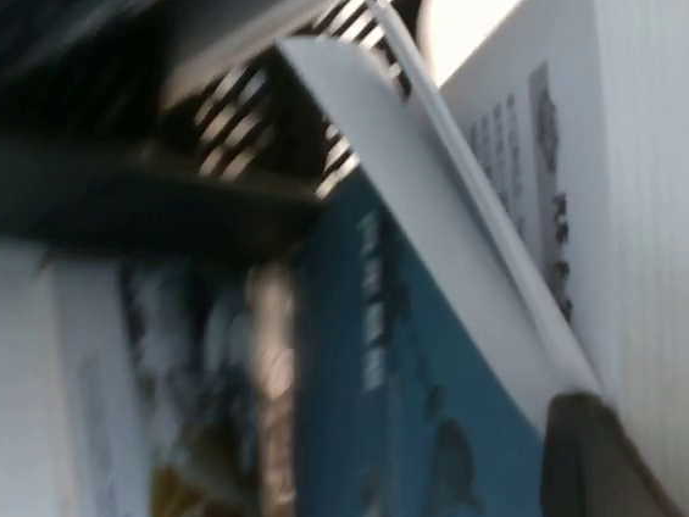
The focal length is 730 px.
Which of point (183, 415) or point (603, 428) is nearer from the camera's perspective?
point (603, 428)

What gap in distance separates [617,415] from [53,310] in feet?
0.838

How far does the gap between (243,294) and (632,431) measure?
293mm

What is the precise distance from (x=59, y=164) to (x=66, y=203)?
30mm

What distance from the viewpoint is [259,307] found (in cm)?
38.5

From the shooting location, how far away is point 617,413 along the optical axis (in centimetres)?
10.5

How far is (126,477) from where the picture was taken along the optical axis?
30.5cm

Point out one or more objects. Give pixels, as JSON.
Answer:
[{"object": "page block", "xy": [653, 203]}]

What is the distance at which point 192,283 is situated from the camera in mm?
360

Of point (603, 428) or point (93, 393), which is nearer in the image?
point (603, 428)

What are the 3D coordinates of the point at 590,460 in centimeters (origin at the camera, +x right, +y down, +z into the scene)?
(2.9, 2.4, 8.8)

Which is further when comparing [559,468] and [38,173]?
[38,173]

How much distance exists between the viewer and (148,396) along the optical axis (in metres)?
0.321

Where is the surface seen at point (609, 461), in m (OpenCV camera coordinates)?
(0.031, 0.024, 0.087)

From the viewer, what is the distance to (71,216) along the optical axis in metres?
0.296

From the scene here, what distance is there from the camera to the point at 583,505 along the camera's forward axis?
0.078 metres

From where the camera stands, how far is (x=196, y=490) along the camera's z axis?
0.324 m
